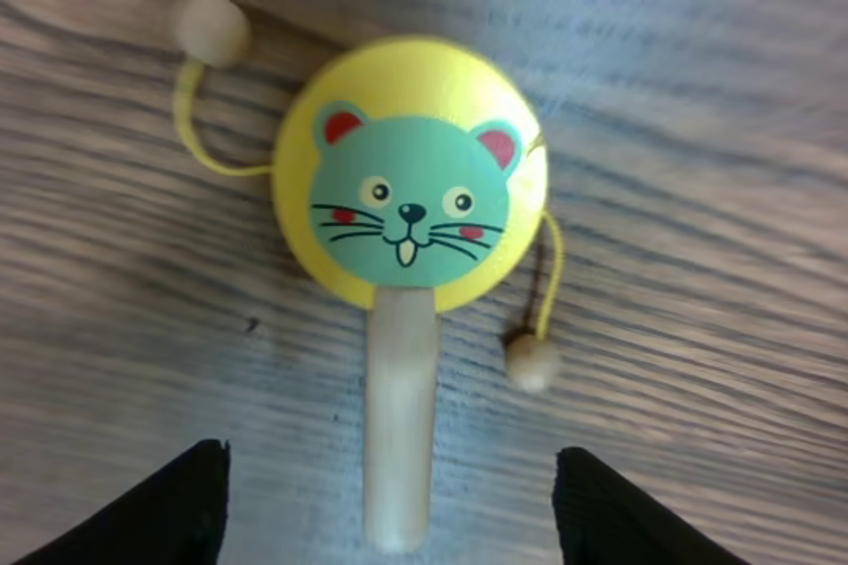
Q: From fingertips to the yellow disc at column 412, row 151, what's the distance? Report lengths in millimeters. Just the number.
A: 58
